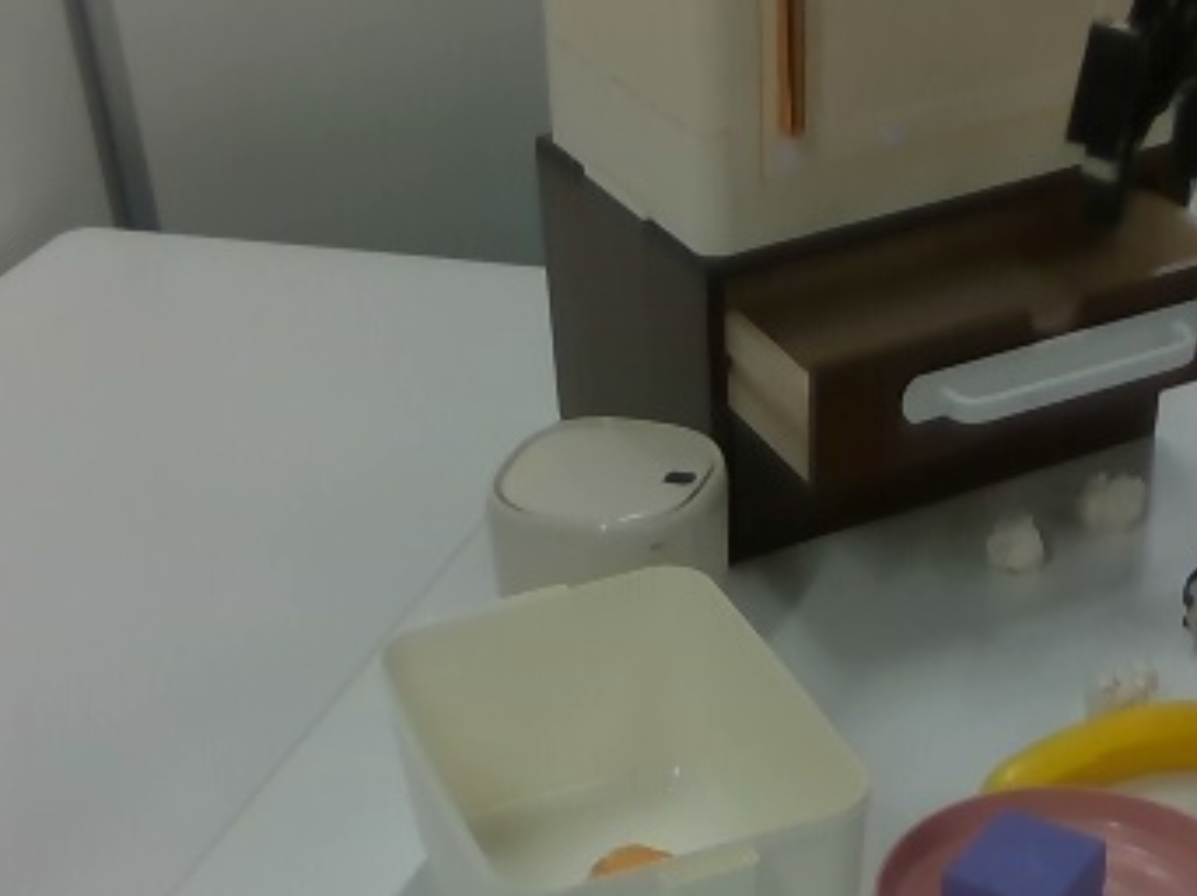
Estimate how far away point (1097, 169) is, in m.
1.065
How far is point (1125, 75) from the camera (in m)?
1.015
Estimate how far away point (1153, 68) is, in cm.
104.4
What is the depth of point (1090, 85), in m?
1.028
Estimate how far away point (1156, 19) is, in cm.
102.8
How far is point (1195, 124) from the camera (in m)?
1.126
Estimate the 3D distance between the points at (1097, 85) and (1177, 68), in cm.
4.7
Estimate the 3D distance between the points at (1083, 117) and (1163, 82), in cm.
4.4
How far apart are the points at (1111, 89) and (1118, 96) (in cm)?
0.5
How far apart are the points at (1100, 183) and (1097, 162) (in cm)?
1.1
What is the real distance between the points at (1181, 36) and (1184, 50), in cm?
0.7
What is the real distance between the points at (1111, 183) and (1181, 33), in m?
0.076
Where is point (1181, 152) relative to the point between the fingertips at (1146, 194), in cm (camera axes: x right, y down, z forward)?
2.4, -2.9, 2.4
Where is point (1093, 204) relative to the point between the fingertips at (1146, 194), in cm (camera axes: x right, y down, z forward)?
-3.6, 1.6, -4.1
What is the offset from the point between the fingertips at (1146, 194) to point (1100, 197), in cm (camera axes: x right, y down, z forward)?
-3.4, 1.4, -4.6
